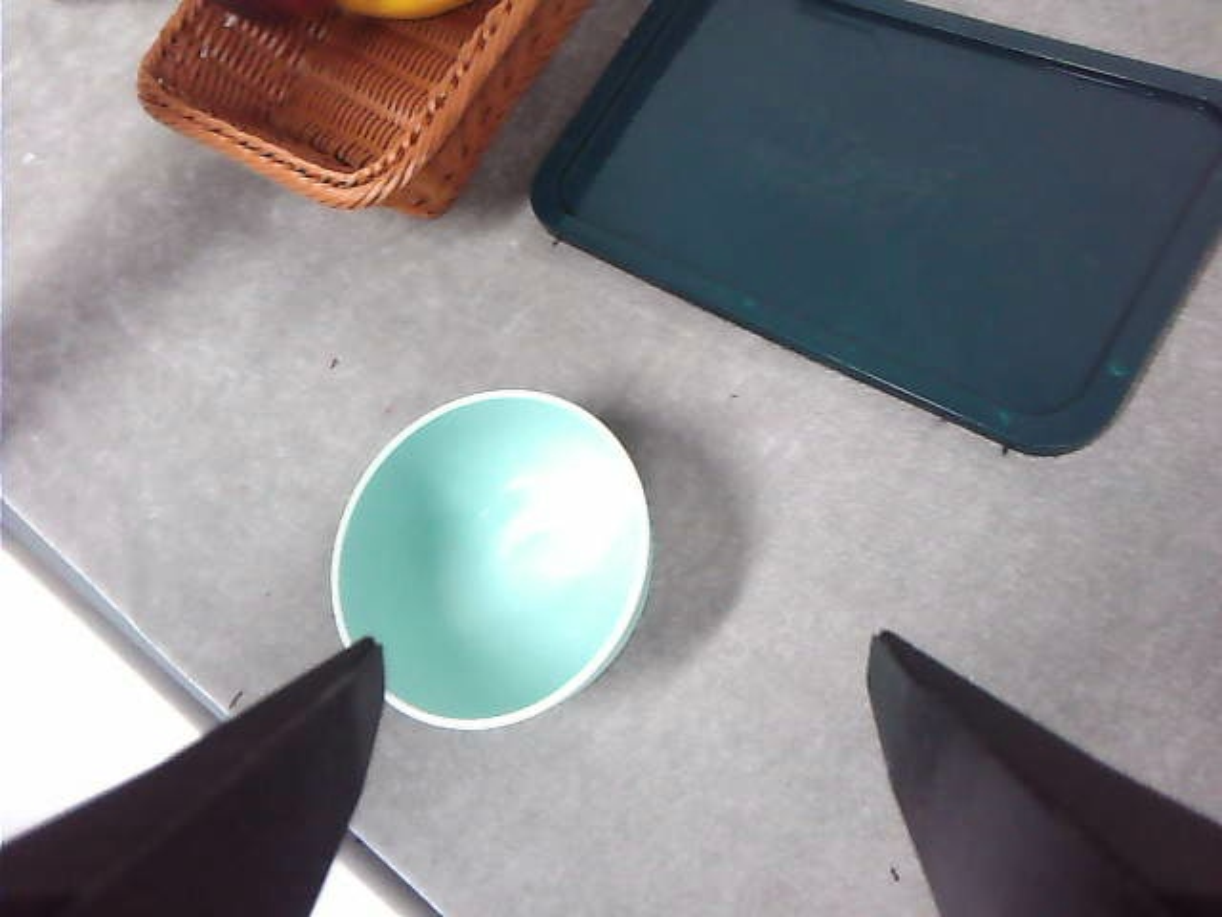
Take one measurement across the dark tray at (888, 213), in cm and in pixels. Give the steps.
Real size ≈ 27.4 cm
Edges: (624, 42), (1187, 298)
Size in pixels = √((1187 − 624)² + (298 − 42)²) = 618 px
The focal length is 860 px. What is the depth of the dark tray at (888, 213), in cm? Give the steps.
Depth = focal length × real size / size in pixels = 860 × 27.4 / 618 = 38.1 cm
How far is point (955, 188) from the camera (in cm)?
34.9
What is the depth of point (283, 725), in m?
0.095
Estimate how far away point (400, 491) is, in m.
0.346
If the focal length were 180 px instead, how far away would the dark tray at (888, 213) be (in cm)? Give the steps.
Depth = focal length × real size / size in pixels = 180 × 27.4 / 618 = 8.0 cm
